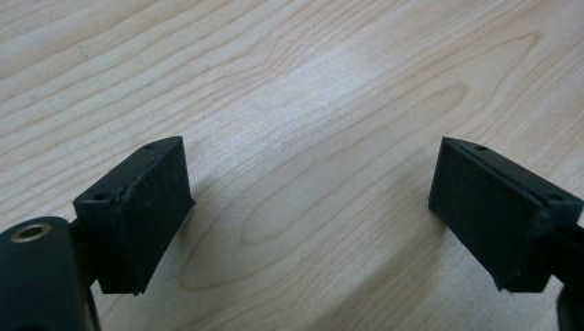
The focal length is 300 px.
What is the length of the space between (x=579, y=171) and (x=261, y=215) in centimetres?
11.5

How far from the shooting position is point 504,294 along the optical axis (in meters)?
0.091

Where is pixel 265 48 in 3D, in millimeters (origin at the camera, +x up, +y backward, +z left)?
(49, -127, 11)

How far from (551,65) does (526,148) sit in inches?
1.77

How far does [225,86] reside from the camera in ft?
0.390

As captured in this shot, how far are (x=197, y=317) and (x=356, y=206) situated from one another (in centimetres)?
6.0

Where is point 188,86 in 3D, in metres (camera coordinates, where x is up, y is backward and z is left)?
(0.032, -0.119, 0.041)

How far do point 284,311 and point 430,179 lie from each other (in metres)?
0.066

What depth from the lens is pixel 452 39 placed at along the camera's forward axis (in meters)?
0.130

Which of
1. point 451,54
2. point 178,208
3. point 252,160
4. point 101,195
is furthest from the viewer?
point 451,54

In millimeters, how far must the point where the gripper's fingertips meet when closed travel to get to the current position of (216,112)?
37

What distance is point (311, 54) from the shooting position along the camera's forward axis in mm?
126

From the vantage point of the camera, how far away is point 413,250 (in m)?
0.096

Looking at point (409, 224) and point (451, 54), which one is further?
point (451, 54)

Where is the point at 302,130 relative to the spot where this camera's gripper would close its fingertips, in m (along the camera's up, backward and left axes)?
(0.009, -0.004, 0.001)

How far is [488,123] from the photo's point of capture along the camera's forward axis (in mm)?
114

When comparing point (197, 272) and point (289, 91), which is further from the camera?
point (289, 91)

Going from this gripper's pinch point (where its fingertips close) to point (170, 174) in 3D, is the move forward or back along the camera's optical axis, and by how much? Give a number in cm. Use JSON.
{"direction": "back", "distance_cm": 2.8}

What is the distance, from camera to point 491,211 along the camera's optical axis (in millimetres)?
66

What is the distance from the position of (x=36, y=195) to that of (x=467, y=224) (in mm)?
134

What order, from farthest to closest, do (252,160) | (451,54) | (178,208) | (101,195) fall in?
(451,54), (252,160), (178,208), (101,195)

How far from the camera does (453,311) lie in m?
0.089

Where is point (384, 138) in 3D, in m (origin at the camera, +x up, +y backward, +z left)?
(0.010, -0.111, -0.034)

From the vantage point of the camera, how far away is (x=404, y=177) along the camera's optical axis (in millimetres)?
105

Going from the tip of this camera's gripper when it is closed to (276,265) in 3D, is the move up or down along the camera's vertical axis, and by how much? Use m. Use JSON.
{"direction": "down", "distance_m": 0.036}

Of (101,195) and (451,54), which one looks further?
(451,54)
